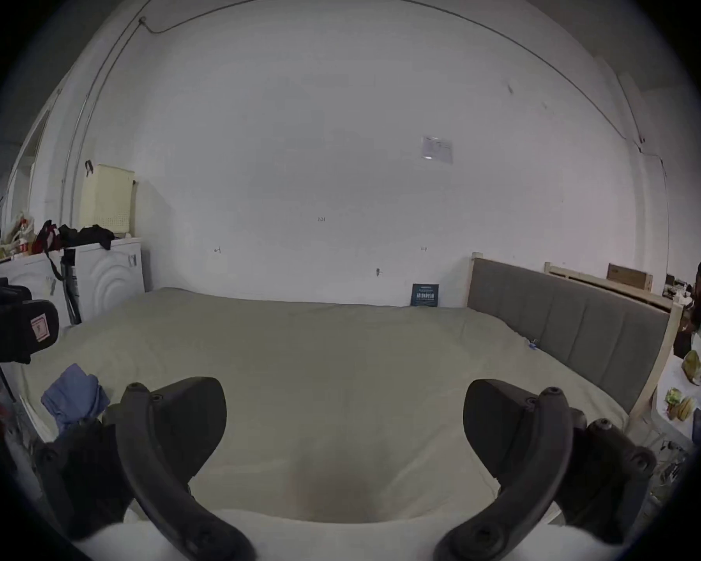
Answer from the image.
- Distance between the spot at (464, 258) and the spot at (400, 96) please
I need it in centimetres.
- The 3D distance between the spot at (464, 258) and the spot at (400, 96) comes to 114.2 centimetres.
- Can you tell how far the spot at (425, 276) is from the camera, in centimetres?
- The spot at (425, 276) lies at roughly 131.5 centimetres from the camera.
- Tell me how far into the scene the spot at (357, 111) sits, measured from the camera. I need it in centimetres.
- From where the picture was taken, the spot at (357, 111) is about 109.0 centimetres away.
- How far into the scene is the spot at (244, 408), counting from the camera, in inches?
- The distance between the lens and the spot at (244, 408) is 16.2 inches.
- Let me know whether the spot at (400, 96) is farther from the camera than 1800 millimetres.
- no
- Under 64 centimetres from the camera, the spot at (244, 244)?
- no
